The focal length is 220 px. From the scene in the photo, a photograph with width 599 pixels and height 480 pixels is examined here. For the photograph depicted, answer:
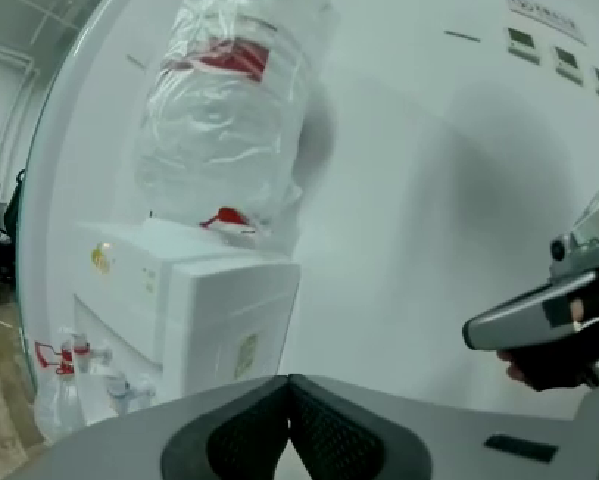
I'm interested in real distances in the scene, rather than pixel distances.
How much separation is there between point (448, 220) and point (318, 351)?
0.34m

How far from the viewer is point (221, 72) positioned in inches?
8.78

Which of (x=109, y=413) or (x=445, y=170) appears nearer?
(x=109, y=413)

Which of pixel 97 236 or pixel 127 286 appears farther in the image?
pixel 97 236

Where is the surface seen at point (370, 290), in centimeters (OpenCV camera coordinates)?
(12.6, 8.7, 37.6)

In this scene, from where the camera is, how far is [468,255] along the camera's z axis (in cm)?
33.2

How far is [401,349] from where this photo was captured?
1.143 ft

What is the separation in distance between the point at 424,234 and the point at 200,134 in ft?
1.19

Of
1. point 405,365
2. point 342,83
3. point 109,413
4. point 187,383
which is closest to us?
point 187,383

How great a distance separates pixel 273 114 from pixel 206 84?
8.5cm

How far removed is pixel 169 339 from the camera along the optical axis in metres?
0.16

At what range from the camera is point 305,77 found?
306 mm

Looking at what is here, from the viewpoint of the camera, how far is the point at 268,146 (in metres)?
0.27

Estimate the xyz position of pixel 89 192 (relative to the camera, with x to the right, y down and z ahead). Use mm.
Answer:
(-610, -165, 501)

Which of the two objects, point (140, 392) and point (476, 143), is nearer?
point (140, 392)

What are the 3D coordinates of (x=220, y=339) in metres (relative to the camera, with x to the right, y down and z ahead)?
(-0.079, 0.097, 0.197)

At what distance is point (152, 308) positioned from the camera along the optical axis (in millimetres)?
162

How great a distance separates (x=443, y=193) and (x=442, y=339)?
25.4 centimetres

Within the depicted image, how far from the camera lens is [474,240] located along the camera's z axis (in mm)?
332

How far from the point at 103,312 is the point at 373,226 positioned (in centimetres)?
41.2

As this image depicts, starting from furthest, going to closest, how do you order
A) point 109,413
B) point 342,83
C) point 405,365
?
point 342,83
point 405,365
point 109,413

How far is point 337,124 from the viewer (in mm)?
420

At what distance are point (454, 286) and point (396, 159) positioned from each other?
243 millimetres
